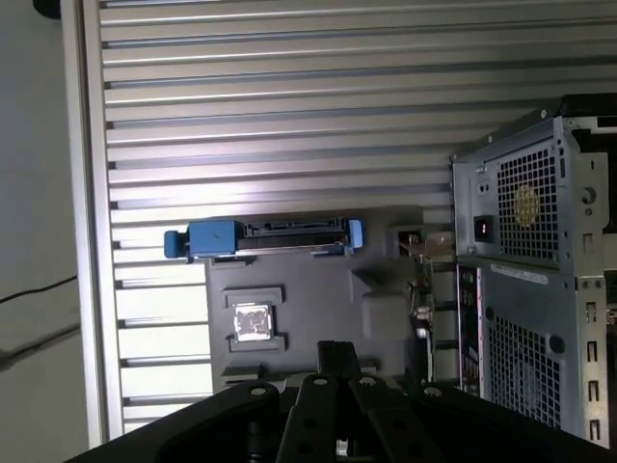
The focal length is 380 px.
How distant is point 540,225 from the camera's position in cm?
25.9

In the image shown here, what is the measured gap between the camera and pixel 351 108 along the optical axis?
377 mm

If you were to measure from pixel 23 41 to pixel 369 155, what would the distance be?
131.4cm

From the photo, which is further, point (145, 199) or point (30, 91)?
point (30, 91)

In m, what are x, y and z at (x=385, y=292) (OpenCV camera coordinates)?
(0.048, 0.036, 0.241)

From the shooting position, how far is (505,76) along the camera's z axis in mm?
377

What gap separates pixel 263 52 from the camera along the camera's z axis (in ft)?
1.233

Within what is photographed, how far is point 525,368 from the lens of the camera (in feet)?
0.859

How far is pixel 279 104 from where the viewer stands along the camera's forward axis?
37.7 centimetres

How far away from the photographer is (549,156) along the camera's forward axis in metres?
0.245

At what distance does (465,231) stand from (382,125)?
131mm

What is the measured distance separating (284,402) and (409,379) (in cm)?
25.0

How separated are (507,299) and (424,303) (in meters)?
0.060

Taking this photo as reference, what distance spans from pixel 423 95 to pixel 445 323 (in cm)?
22.8

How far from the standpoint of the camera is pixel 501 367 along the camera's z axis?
29.3 centimetres

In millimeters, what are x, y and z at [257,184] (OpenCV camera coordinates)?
(-51, -51, 378)

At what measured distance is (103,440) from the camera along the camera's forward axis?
379 mm

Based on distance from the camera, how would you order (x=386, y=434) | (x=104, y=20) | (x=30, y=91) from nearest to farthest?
1. (x=386, y=434)
2. (x=104, y=20)
3. (x=30, y=91)

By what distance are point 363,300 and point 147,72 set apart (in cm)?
31.1

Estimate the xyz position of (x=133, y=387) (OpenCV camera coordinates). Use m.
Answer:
(-0.177, 0.152, 0.380)

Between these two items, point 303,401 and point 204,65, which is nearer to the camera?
point 303,401

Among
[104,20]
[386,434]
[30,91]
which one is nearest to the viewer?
[386,434]

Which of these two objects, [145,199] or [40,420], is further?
[40,420]
